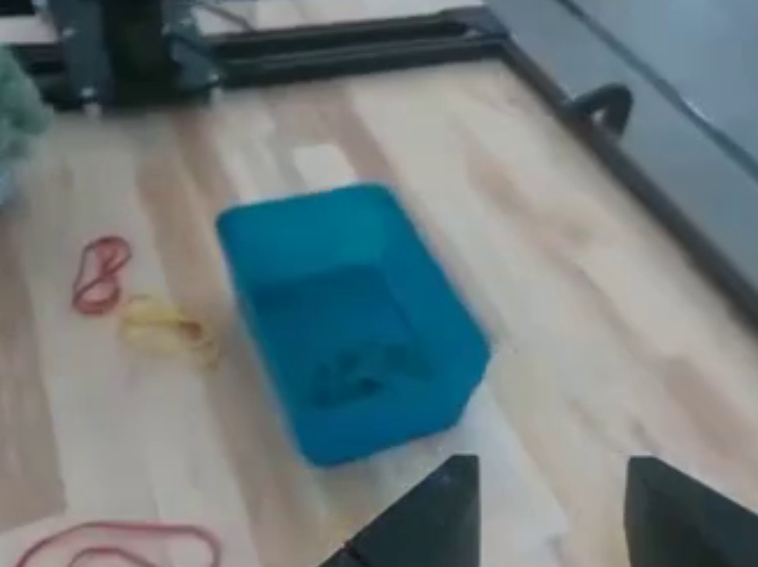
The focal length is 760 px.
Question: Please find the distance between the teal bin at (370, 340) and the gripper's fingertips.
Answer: ~43.5 cm

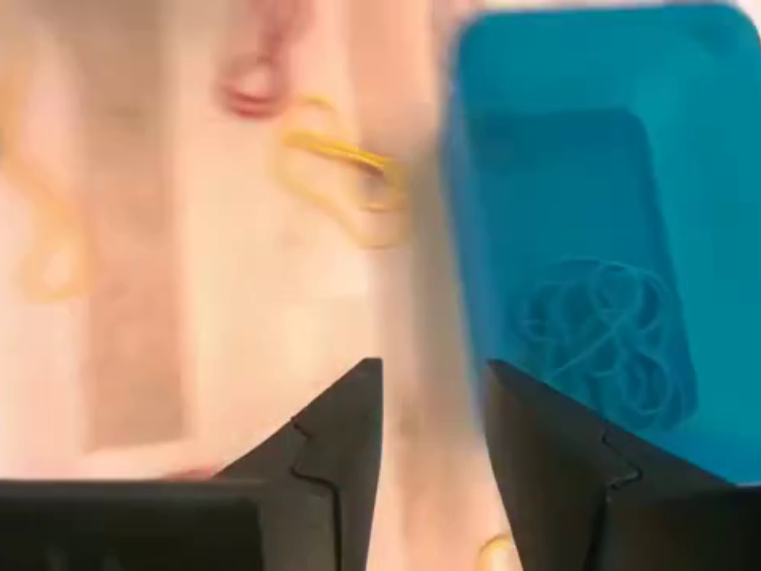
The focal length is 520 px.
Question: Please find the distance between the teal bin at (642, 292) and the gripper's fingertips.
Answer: ~18.4 cm

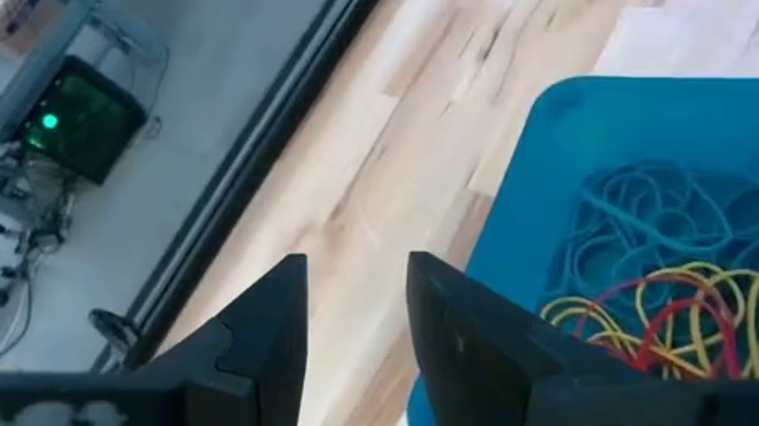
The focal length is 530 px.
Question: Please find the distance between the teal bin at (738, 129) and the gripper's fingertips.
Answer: ~21.2 cm

